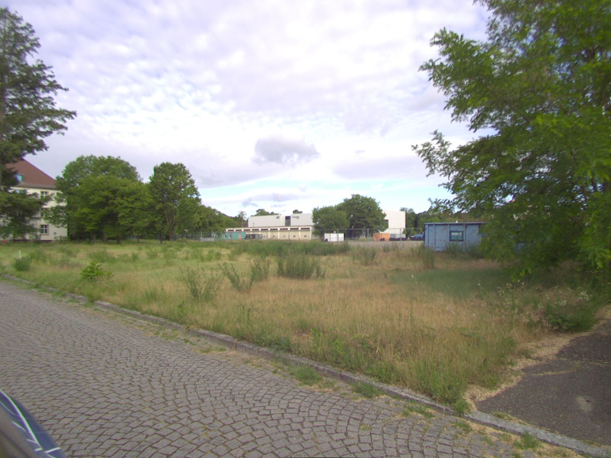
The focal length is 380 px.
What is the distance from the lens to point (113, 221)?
65465mm

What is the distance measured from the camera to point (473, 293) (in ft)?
25.6

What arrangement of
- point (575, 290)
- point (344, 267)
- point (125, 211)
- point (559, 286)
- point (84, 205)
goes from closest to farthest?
point (575, 290) → point (559, 286) → point (344, 267) → point (125, 211) → point (84, 205)

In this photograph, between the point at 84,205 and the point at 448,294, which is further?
the point at 84,205

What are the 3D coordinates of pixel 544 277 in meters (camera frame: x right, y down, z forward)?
(4.79, 0.94, 7.40)

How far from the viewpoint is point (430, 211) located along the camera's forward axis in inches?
327

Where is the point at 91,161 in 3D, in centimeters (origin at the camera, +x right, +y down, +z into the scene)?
(-4314, -1335, 7926)

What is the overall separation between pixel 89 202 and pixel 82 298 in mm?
60002

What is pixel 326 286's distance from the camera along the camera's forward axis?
10.3 metres

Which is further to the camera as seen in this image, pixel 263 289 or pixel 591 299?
pixel 263 289

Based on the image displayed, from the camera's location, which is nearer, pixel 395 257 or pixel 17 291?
pixel 17 291

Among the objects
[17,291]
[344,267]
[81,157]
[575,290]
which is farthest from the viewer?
[81,157]

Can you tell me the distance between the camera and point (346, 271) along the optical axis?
1493cm

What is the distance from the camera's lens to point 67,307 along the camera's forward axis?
29.5 ft

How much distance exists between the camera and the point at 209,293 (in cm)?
1000

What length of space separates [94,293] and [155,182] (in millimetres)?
45119

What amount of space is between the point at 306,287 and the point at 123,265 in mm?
13646

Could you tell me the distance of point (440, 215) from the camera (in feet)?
27.1

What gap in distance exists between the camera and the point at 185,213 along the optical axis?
51470 millimetres

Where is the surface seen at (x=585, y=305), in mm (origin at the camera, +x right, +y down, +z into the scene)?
(4450, 1187, 5850)

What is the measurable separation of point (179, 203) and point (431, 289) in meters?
46.8

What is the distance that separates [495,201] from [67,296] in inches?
428

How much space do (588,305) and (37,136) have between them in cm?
5929
